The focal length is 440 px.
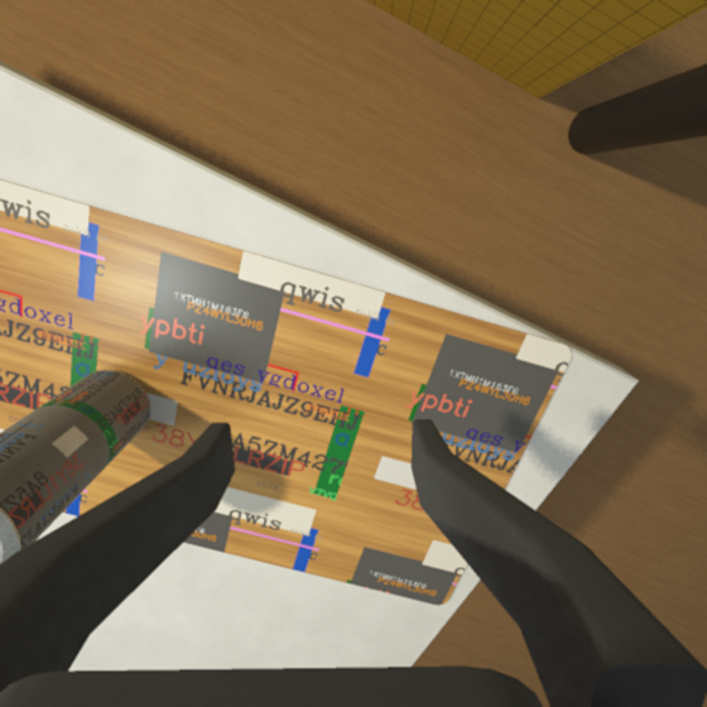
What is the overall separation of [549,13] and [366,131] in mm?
415

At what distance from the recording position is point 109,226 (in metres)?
0.27

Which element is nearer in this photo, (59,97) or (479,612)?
(59,97)

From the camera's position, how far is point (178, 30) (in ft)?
2.87

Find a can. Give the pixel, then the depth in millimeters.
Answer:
(63, 452), 231 millimeters

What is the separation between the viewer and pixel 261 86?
0.91 meters

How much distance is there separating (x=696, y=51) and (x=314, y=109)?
76.0 centimetres

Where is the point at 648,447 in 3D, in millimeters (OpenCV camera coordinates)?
(792, 253, 1169)

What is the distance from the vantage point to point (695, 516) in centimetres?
124.3

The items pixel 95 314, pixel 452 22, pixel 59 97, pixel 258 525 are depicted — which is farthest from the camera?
pixel 452 22

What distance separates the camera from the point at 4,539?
7.59 inches

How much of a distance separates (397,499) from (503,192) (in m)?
0.83

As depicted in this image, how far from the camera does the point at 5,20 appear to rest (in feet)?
2.89

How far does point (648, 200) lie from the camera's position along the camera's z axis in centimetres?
95.2

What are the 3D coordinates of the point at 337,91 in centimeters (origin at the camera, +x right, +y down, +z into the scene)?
(-3.3, -54.3, 90.2)

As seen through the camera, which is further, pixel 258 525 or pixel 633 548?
pixel 633 548

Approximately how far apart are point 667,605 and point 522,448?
1535mm

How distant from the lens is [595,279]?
1.02 metres
